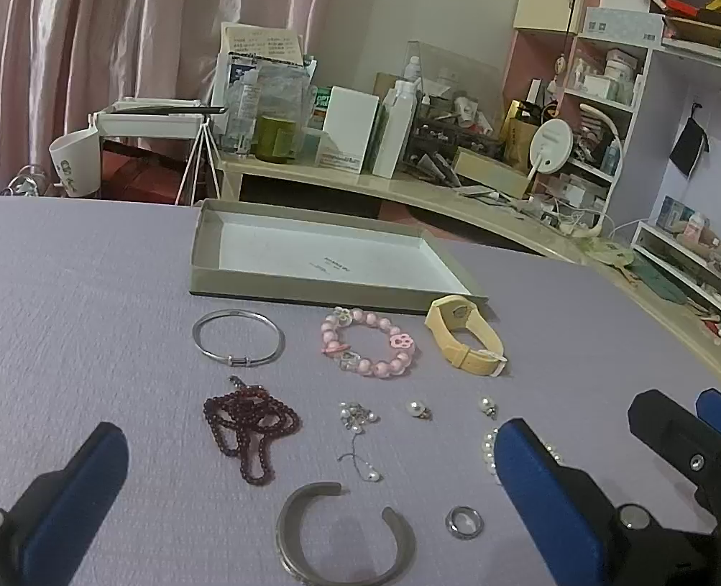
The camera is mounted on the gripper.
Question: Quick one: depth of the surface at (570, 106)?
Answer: 1.128m

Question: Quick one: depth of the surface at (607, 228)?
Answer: 1.031m

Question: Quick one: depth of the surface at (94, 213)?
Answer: 0.463m

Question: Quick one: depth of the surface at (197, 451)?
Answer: 0.222m

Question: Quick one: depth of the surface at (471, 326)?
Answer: 0.408m

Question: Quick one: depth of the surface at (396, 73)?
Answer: 1.230m

